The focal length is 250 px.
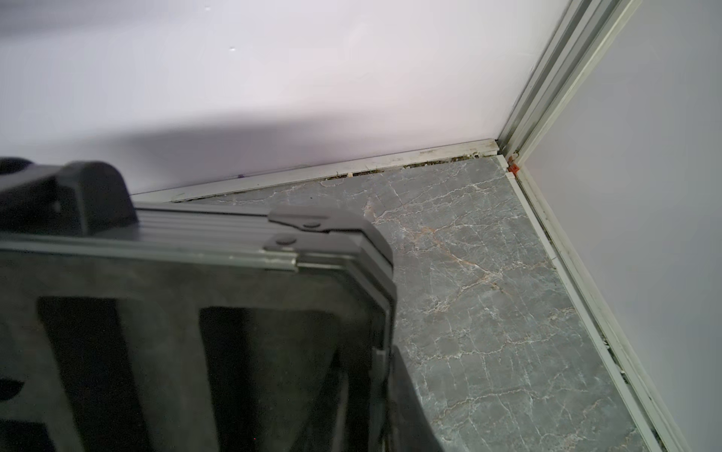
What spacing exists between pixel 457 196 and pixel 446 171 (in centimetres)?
3.7

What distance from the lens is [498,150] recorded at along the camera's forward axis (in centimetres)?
36.1

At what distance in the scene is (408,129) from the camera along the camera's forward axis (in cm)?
32.8

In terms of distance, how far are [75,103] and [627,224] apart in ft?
1.771

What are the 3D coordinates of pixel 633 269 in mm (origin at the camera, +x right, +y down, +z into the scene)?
(268, 45, 248)

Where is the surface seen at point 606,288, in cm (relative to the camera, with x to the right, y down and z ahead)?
(26.5, 6.8, 27.3)

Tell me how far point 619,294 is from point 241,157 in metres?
0.440

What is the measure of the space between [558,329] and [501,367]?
68 millimetres

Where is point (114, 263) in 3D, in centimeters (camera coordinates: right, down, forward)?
(-6.6, 1.0, 6.7)

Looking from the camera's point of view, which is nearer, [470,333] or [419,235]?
[470,333]

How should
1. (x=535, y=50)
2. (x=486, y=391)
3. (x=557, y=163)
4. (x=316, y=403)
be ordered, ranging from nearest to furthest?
(x=316, y=403) → (x=486, y=391) → (x=535, y=50) → (x=557, y=163)

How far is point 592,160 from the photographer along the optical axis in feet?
0.900

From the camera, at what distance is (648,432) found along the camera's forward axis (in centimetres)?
20.2

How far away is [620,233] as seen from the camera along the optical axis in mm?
257

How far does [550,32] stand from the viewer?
0.269 m

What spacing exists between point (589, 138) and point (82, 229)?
0.394 metres

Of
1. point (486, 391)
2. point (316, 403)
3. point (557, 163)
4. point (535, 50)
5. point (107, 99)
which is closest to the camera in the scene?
point (316, 403)

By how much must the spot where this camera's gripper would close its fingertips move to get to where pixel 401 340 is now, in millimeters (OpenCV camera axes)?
(36, 52, 138)

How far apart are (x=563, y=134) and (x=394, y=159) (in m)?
0.201

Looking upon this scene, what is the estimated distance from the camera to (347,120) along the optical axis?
0.987 feet

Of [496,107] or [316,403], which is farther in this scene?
[496,107]

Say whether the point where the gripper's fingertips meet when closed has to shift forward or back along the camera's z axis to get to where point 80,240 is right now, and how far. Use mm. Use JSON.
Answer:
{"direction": "back", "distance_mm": 27}

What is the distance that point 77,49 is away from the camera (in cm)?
20.4

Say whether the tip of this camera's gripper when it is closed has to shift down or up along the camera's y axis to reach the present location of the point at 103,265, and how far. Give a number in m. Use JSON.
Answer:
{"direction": "up", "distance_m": 0.040}

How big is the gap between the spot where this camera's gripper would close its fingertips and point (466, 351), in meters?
0.174

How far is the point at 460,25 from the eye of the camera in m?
0.245

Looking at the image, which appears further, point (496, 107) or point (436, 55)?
point (496, 107)
